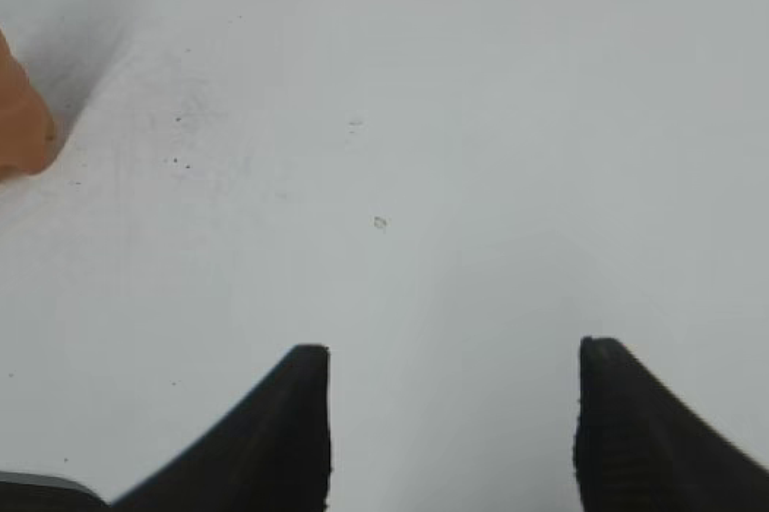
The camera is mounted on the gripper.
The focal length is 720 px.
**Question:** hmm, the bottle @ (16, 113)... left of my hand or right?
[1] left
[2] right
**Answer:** [1] left

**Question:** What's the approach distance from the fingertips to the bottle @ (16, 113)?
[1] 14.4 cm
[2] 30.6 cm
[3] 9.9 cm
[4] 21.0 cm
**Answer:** [2] 30.6 cm

